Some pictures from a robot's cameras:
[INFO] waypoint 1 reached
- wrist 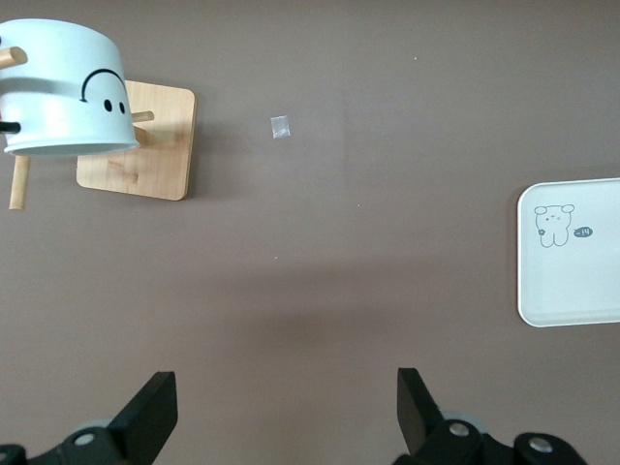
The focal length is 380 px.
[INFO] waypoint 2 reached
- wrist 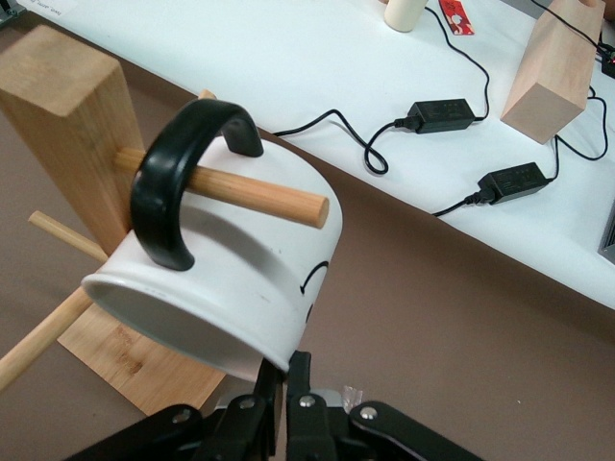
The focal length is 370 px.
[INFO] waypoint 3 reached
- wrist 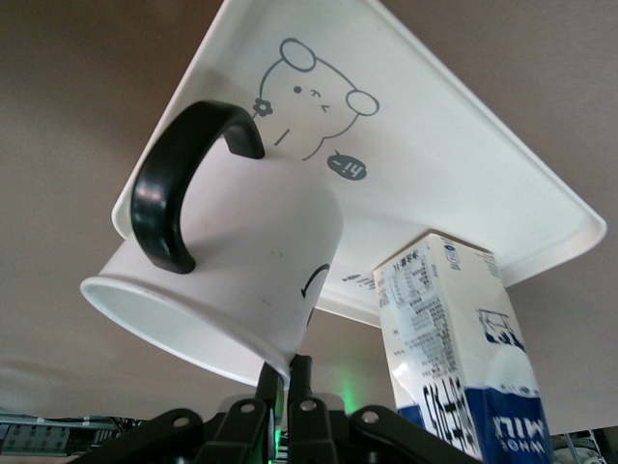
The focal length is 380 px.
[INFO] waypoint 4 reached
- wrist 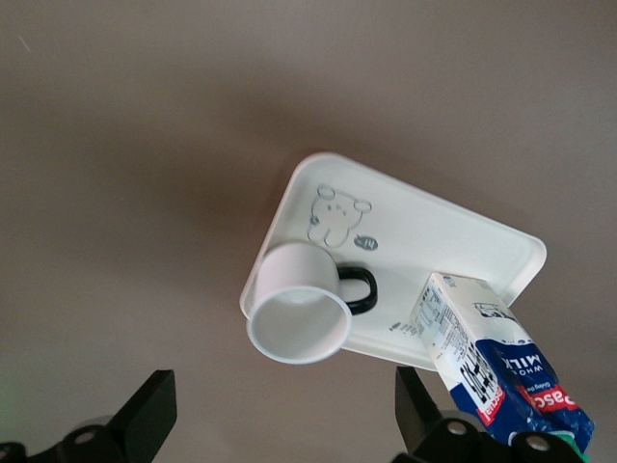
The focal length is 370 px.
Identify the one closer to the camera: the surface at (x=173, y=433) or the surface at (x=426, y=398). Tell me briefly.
The surface at (x=426, y=398), it seems.
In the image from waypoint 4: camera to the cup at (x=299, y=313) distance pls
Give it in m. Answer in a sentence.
I'd estimate 0.430 meters.
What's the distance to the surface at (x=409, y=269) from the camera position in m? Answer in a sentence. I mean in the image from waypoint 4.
It's roughly 0.426 meters from the lens.
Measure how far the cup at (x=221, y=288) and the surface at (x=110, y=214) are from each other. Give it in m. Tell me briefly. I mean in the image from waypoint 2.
About 0.049 meters, straight-line.
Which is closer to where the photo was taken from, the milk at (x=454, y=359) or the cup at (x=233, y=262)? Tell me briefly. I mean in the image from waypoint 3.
The cup.
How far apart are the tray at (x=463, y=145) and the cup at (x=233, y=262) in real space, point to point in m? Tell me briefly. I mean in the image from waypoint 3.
roughly 0.152 meters
